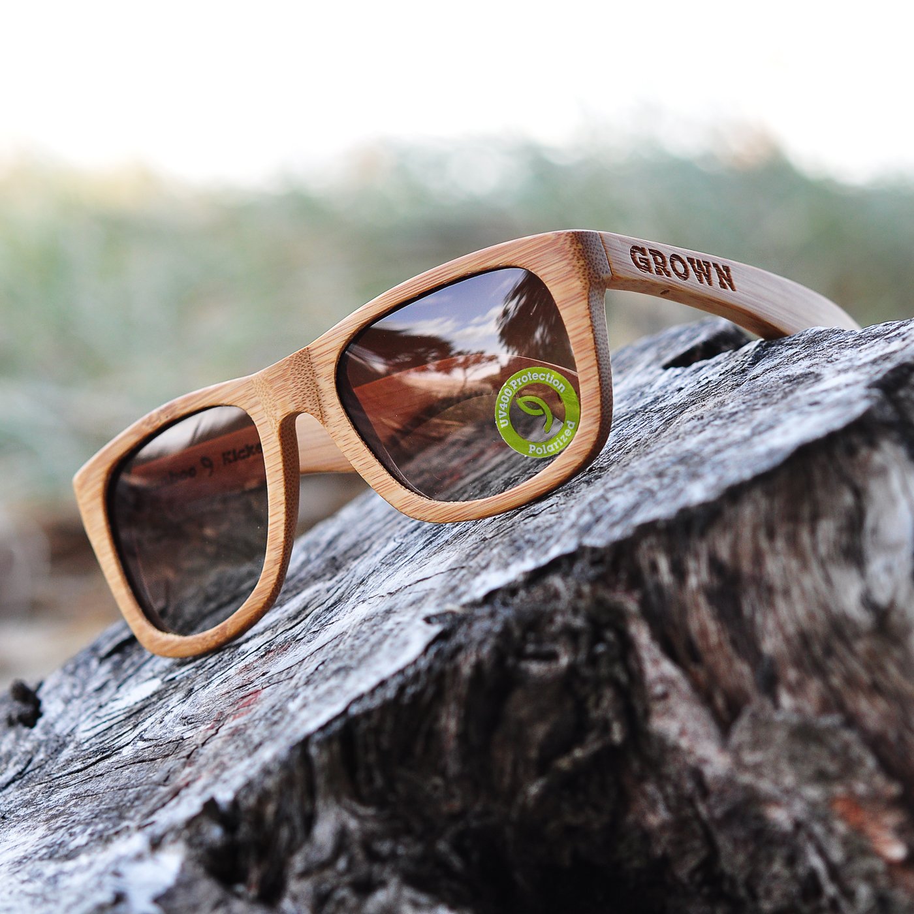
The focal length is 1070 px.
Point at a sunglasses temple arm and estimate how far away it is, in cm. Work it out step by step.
Pixel: (720, 287)
Edge pixels: (607, 254), (859, 327)
Size in pixels = sqrt((859 - 607)^2 + (327 - 254)^2) = 262 px
True size: about 5.6 cm
Distance from the camera = focal length * true size / size in pixels = 1070 * 5.6 / 262 = 22.9 cm
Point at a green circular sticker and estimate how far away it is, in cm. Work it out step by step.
Pixel: (538, 406)
Edge pixels: (532, 368), (544, 456)
Size in pixels = sqrt((544 - 532)^2 + (456 - 368)^2) = 89 px
True size: about 1.8 cm
Distance from the camera = focal length * true size / size in pixels = 1070 * 1.8 / 89 = 21.6 cm
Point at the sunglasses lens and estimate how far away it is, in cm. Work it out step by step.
Pixel: (464, 386)
Edge pixels: (362, 436), (567, 335)
Size in pixels = sqrt((567 - 362)^2 + (436 - 335)^2) = 229 px
True size: about 4.9 cm
Distance from the camera = focal length * true size / size in pixels = 1070 * 4.9 / 229 = 22.9 cm
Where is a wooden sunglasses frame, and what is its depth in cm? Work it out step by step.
Pixel: (347, 450)
Edge pixels: (95, 544), (758, 269)
Size in pixels = sqrt((758 - 95)^2 + (544 - 269)^2) = 718 px
True size: about 15.7 cm
Distance from the camera = focal length * true size / size in pixels = 1070 * 15.7 / 718 = 23.4 cm
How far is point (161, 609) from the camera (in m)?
0.270
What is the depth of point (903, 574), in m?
0.153
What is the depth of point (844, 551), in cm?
15.6
